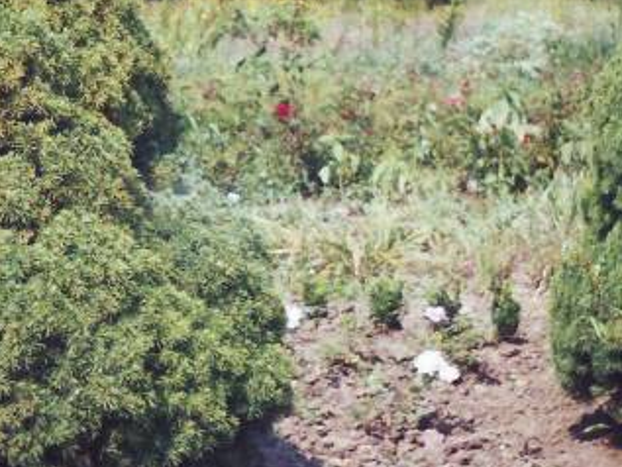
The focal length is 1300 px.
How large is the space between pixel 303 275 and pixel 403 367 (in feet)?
2.48

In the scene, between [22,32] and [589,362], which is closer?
[22,32]

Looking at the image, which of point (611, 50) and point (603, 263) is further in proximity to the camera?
point (611, 50)

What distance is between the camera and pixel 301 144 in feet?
22.8

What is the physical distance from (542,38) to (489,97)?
1.77m

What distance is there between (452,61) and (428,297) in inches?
166

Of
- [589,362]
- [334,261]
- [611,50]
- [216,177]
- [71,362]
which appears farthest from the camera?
[611,50]

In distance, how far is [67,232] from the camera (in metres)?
2.74

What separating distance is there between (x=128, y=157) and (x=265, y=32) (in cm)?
691

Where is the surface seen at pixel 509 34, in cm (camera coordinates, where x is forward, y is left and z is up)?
(920, -137, 139)

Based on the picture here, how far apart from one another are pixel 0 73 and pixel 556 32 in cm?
674

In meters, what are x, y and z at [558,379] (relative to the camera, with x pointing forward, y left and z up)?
(4.14, -0.74, -0.44)

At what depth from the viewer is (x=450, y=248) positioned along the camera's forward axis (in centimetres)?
545

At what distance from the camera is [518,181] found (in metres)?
6.76

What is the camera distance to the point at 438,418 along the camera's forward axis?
4.27 metres

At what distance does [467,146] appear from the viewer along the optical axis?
6817mm

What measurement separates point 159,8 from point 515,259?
6.36 metres

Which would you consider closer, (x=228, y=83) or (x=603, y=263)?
(x=603, y=263)

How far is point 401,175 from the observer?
21.4 ft

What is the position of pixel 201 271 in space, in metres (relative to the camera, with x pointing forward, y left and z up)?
(3.04, 0.26, -0.09)

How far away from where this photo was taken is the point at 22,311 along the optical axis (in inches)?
101

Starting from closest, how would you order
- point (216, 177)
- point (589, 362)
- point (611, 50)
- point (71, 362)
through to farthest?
point (71, 362) < point (589, 362) < point (216, 177) < point (611, 50)

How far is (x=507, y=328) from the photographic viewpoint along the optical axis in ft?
15.3
